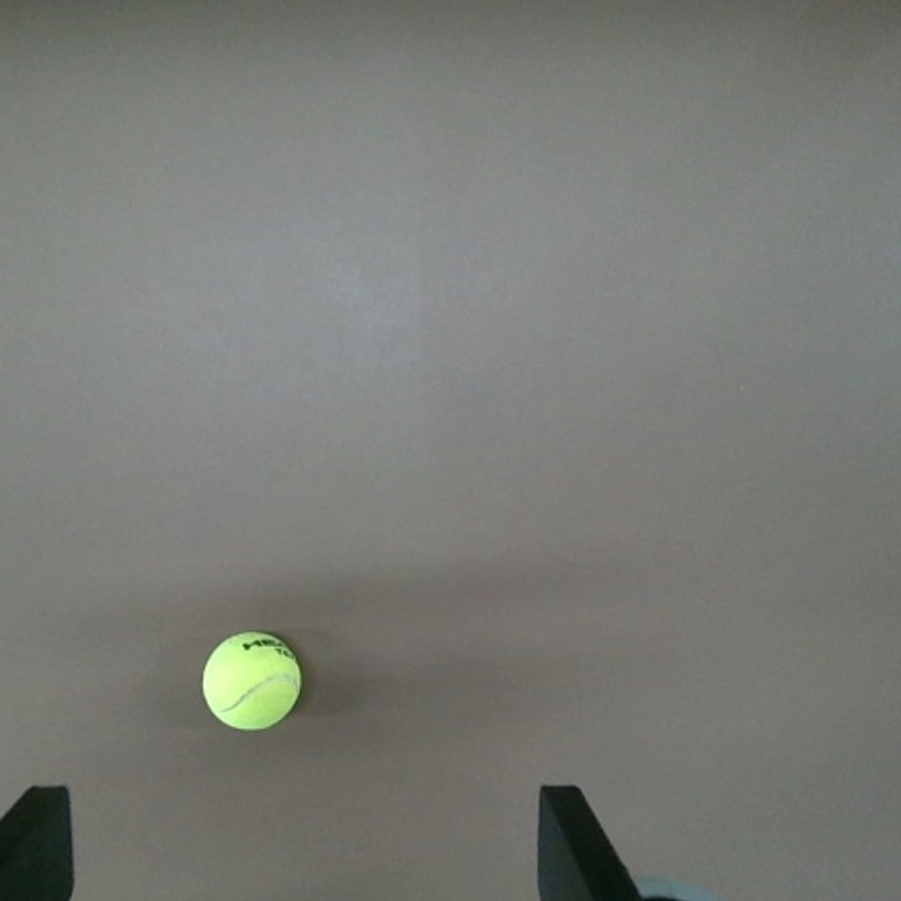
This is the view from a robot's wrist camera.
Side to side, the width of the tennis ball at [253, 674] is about 6.7 cm.
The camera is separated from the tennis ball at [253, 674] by 54.5 cm.
